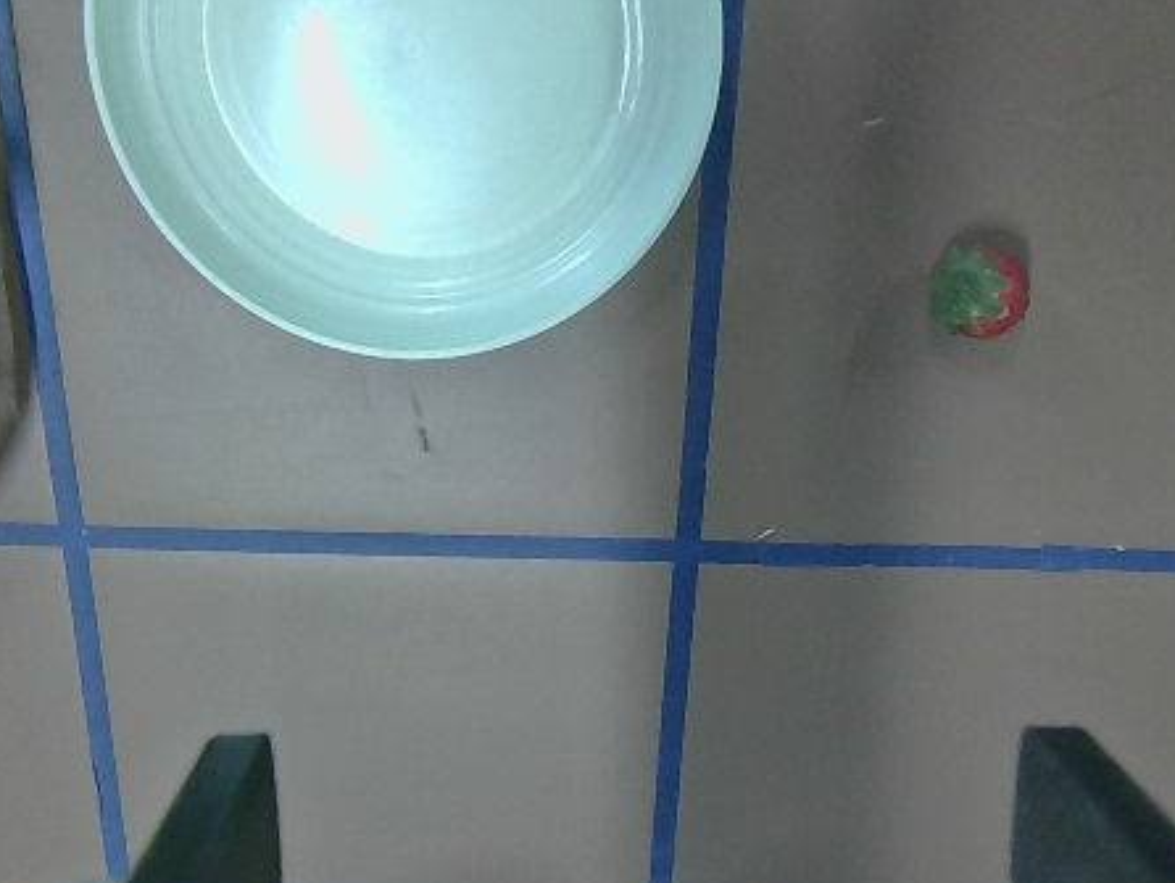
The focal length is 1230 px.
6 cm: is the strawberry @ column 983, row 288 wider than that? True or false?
false
